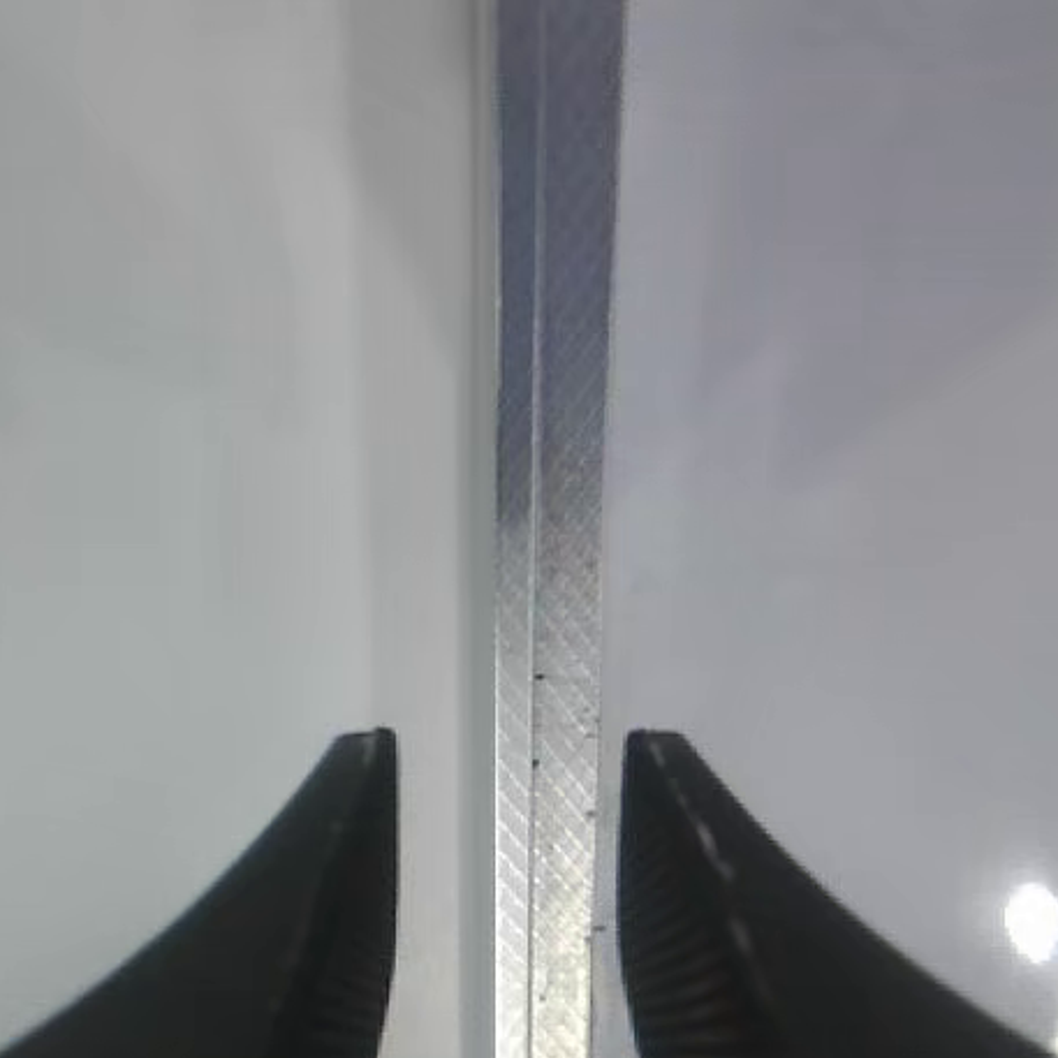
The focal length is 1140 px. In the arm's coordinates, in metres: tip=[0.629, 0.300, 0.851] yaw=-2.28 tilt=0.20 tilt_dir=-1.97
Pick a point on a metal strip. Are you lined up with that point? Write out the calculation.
Metal strip: at (561, 47)
Where the gripper would land: (431, 617)
Gap right in the image ≈ 0.019 m
Gap up in the image ≈ 0.084 m
Image right, in the arm's axes = (cos(yaw), sin(yaw)) = (cos(-2.28), sin(-2.28)) = (-0.651, -0.759)
Image up, in the arm's axes = (-sin(yaw), cos(yaw)) = (0.759, -0.651)
Move = gap right × image right + gap up × image up = 0.019 × (-0.651, -0.759) + 0.084 × (0.759, -0.651) = (0.051, -0.069) m
New position = tip + move = (0.629, 0.300) + (0.051, -0.069) = (0.680, 0.231) m
Length of the move = √(0.051² + (-0.069)²) = 0.086 m
Lined up (within 0.02 m)? 0.086 ≥ 0.02, so no
